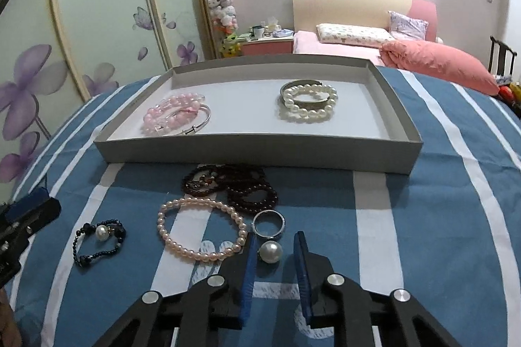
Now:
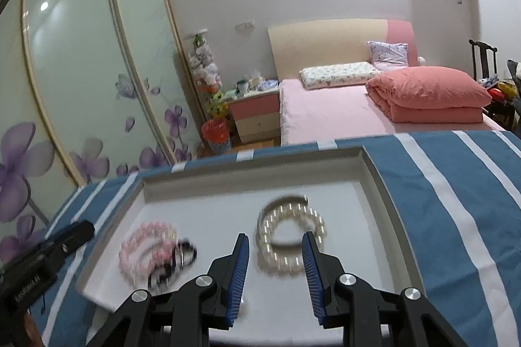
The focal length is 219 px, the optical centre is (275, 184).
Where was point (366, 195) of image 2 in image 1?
[369, 92]
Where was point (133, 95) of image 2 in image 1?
[149, 27]
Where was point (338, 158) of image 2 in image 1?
[348, 65]
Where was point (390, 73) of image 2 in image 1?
[405, 41]
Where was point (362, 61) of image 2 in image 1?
[380, 28]
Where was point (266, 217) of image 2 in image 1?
[287, 90]
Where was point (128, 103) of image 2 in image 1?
[143, 33]
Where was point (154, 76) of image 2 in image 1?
[171, 12]
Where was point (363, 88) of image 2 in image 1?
[377, 51]
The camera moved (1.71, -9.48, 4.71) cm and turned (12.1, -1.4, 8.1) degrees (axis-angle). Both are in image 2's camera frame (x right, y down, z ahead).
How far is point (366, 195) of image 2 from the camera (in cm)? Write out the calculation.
Match in image 1: (369, 92)
Lens distortion: too large to triangulate
Depth by eye ≈ 22.2 cm
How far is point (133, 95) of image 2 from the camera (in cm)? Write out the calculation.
Match in image 1: (149, 27)
Lens distortion: too large to triangulate
Depth by eye ≈ 115.5 cm
